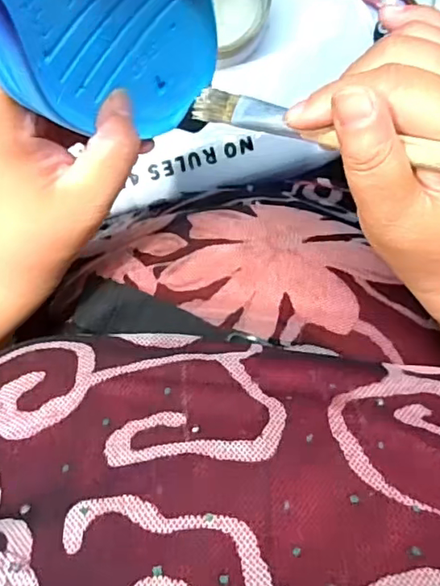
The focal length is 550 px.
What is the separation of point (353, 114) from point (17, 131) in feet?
0.45

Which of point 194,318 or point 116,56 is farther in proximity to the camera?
point 194,318

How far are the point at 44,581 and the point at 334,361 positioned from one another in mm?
143

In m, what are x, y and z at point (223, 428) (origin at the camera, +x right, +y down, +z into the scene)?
(0.001, 0.047, 0.199)

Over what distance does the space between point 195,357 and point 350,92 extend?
117mm

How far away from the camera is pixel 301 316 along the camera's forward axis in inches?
11.61

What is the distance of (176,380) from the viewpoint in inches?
8.55

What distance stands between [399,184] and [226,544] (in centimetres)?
14.0

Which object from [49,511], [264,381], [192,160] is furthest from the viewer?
[192,160]

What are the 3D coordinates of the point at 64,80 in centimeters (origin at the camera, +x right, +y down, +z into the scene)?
(-6.4, -8.7, 22.0)

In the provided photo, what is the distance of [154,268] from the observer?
320 millimetres

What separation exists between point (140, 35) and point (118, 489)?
0.19m

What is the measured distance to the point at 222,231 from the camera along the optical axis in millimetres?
334

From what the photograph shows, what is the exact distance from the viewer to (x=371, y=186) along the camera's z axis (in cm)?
20.9

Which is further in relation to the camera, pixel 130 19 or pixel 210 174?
pixel 210 174

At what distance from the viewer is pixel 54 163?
24.7cm

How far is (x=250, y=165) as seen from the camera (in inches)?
18.13

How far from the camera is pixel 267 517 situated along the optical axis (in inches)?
7.13

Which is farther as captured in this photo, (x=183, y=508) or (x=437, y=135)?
(x=437, y=135)

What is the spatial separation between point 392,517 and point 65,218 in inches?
7.05

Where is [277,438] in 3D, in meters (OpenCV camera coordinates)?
(0.020, 0.050, 0.198)

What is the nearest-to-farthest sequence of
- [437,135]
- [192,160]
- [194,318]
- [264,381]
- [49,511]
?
[49,511]
[437,135]
[264,381]
[194,318]
[192,160]

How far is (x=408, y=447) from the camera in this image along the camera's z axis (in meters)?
0.20
